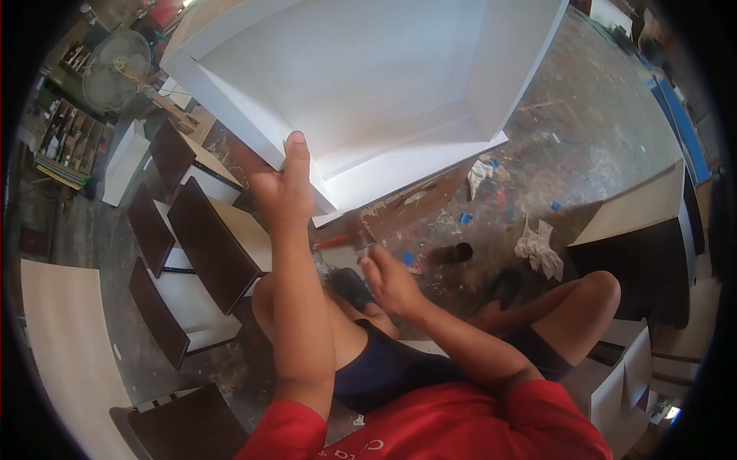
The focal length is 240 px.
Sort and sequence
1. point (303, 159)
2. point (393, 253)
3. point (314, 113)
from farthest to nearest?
point (393, 253) → point (314, 113) → point (303, 159)

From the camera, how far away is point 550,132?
0.88 m

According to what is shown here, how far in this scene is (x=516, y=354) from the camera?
1.013ft

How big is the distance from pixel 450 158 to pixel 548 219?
2.388 feet

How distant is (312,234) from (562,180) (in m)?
1.16

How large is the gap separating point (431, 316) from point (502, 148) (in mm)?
861

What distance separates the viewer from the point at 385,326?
0.66m

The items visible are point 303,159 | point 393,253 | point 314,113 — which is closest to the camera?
point 303,159

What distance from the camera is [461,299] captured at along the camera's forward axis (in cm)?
75.9

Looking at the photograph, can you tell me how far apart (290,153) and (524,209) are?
0.94 meters

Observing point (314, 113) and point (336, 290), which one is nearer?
point (314, 113)

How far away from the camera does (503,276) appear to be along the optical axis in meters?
0.76

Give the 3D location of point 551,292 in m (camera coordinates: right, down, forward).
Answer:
(0.498, 0.186, 0.472)

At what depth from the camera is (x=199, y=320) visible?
0.69m

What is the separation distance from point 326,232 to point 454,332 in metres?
0.64

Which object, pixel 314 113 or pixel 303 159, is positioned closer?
pixel 303 159

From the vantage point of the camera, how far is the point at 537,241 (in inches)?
30.30

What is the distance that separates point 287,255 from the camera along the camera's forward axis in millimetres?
266

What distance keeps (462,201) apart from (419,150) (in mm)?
525

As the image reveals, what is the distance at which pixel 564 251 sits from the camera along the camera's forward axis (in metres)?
0.76

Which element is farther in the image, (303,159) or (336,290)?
(336,290)

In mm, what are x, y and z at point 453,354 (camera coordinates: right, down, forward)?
(149, 223, 339)

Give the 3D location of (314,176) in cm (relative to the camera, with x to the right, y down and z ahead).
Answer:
(-9.4, -8.6, 41.7)
